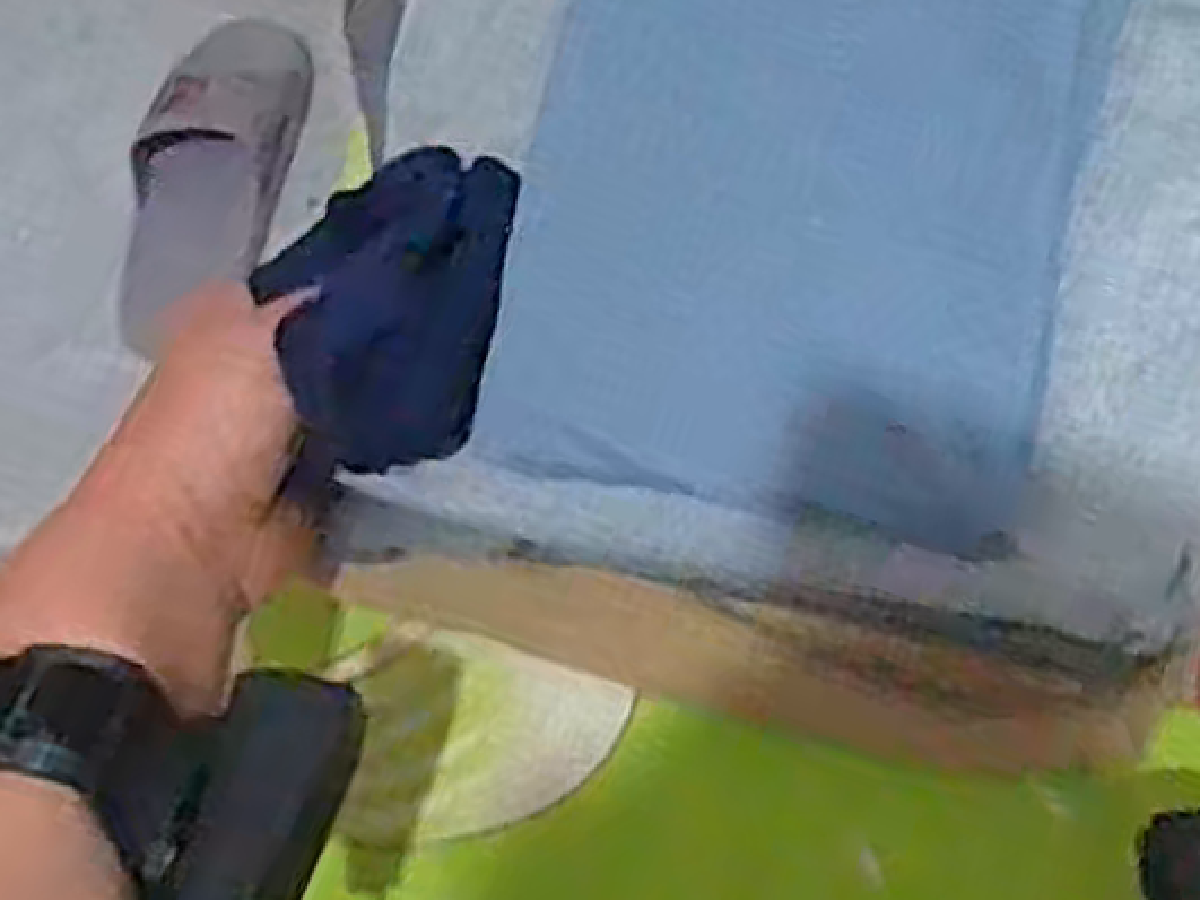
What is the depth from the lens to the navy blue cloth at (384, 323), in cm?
44.7
